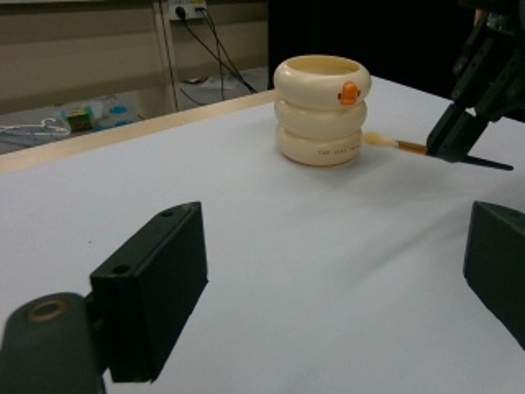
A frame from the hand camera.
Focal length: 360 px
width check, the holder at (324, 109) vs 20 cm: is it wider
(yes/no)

no

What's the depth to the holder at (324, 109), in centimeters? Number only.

35.1

